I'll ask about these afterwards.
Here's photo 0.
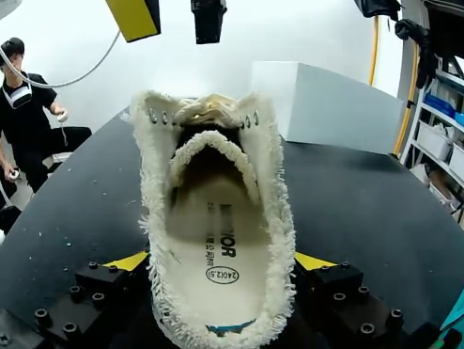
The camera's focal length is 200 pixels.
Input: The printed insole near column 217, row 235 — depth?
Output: Roughly 11.6 centimetres.
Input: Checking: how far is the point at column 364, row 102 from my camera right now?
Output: Roughly 30.3 centimetres.
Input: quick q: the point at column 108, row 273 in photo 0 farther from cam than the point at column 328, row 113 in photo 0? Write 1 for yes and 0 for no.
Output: 0
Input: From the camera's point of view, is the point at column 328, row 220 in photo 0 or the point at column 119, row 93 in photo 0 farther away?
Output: The point at column 119, row 93 in photo 0.
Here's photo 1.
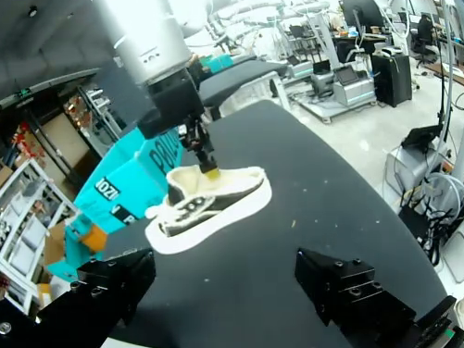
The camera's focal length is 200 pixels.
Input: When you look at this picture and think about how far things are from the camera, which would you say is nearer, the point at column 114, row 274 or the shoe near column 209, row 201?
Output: The point at column 114, row 274.
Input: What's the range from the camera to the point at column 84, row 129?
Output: Roughly 281.5 centimetres.
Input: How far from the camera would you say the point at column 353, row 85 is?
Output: Roughly 151.6 centimetres.
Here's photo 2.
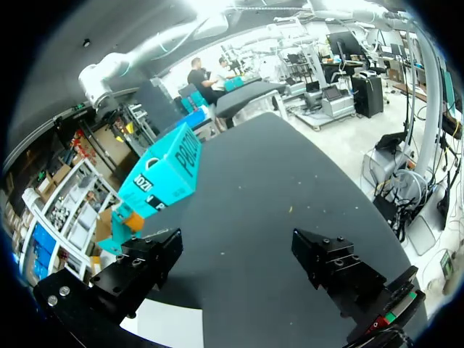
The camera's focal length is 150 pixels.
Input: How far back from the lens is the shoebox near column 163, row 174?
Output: Roughly 43.4 centimetres.
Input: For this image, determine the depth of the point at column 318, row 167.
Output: Roughly 33.7 centimetres.
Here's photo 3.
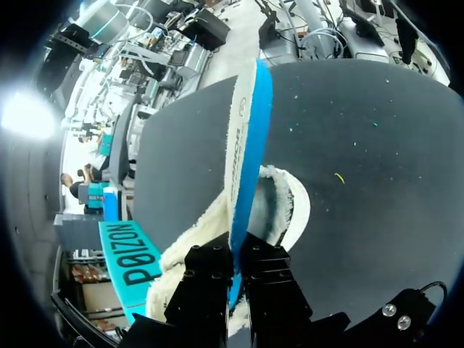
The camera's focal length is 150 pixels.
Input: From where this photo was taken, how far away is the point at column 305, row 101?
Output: Roughly 14.6 centimetres.
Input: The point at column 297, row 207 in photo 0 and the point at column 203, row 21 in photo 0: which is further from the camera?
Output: The point at column 297, row 207 in photo 0.
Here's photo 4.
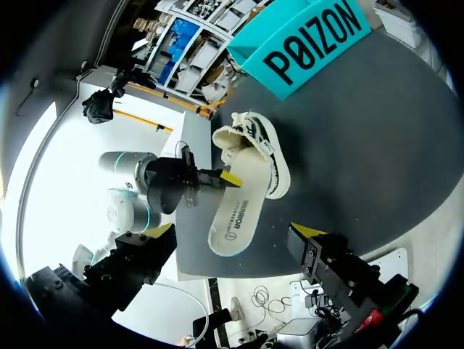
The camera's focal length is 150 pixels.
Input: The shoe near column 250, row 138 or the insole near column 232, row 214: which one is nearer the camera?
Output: The insole.
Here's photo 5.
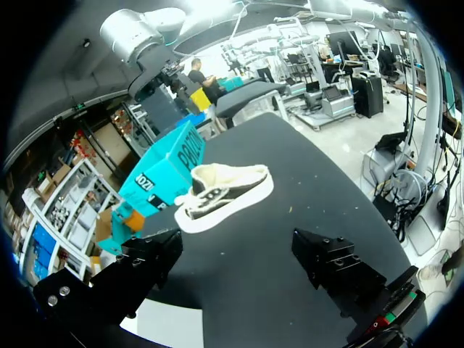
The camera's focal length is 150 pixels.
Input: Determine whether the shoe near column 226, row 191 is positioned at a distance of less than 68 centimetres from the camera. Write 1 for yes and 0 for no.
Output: 1
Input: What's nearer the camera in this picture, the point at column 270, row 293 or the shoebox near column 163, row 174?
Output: The point at column 270, row 293.
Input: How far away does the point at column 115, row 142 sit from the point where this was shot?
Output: Roughly 255.0 centimetres.
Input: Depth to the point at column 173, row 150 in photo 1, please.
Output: Roughly 63.3 centimetres.
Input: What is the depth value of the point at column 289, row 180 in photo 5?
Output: Roughly 35.2 centimetres.
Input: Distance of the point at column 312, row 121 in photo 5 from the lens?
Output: Roughly 169.5 centimetres.
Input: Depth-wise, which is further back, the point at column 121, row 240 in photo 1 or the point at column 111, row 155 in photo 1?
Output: The point at column 111, row 155 in photo 1.
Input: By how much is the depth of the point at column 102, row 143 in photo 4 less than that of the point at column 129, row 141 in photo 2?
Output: 158.8 centimetres.
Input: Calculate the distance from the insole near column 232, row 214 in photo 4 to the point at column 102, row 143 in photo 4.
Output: Roughly 195.0 centimetres.
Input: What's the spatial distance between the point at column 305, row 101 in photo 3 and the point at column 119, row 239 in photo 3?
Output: Roughly 51.9 centimetres.
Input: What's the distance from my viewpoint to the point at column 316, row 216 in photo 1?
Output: Roughly 28.5 centimetres.
